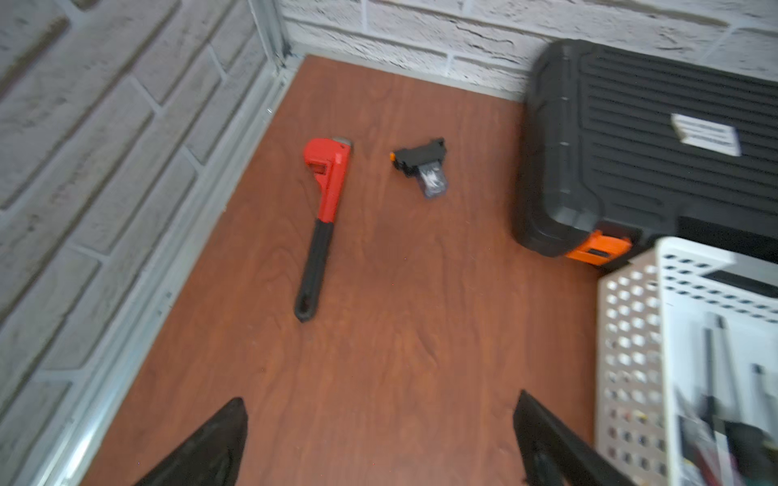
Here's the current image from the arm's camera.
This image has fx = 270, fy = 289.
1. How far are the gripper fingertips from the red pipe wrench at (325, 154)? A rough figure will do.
0.33 meters.
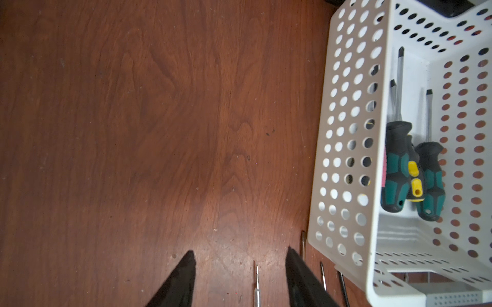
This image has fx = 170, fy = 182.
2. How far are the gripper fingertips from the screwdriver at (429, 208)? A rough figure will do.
0.28 meters.
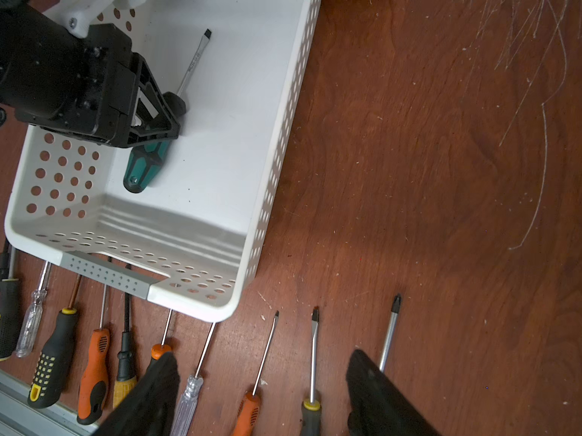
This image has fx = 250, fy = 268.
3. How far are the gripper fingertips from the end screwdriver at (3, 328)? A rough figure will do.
0.35 meters.
